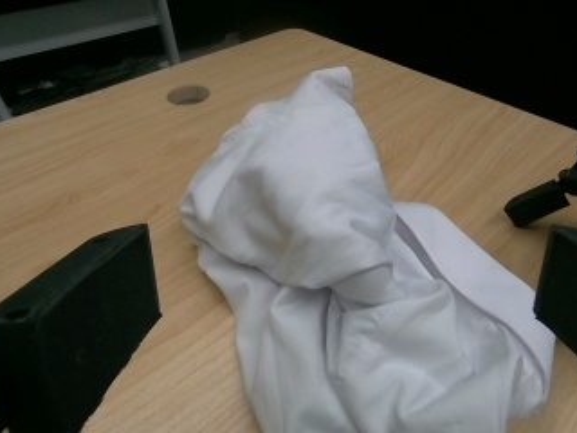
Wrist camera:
Give the pixel coordinates of the cloth.
(332, 271)

